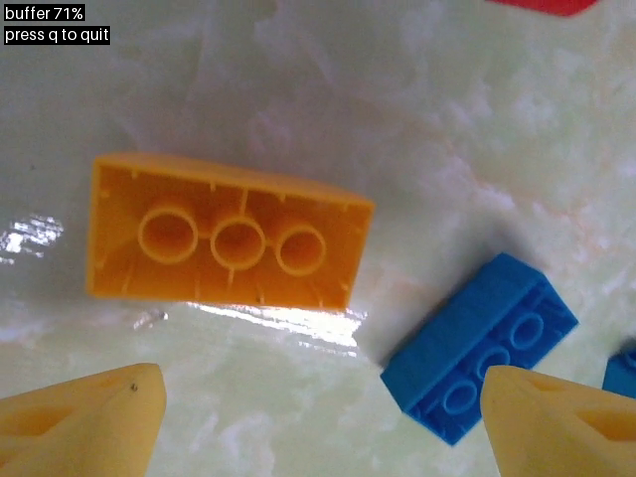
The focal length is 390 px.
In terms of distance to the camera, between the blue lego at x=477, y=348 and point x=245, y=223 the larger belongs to the blue lego at x=477, y=348.
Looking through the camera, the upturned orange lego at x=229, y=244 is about 9.7 centimeters away.
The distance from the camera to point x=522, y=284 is 12.6 centimeters.
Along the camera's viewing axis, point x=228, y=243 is 9.7 centimeters out.
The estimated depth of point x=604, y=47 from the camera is 12.9 centimeters.
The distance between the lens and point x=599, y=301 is 17.2 centimeters.
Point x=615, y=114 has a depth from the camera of 14.0 centimeters.
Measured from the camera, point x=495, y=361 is 13.6 centimeters away.
